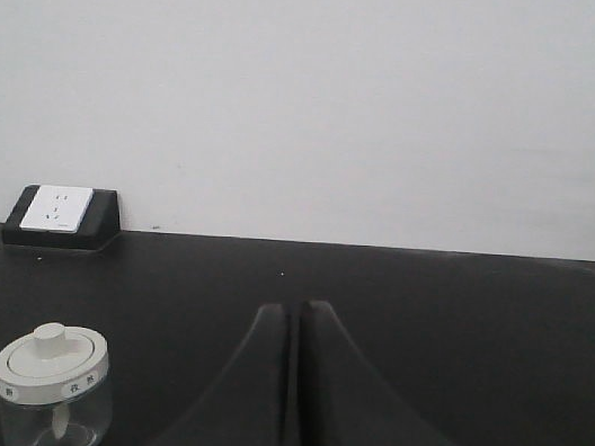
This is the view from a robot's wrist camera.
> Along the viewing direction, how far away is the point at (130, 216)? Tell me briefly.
Roughly 0.904 metres.
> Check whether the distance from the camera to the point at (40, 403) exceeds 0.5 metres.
no
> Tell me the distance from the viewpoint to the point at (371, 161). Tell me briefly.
Somewhere near 0.839 metres.
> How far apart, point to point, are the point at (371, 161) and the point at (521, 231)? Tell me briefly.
Just about 0.255 metres.
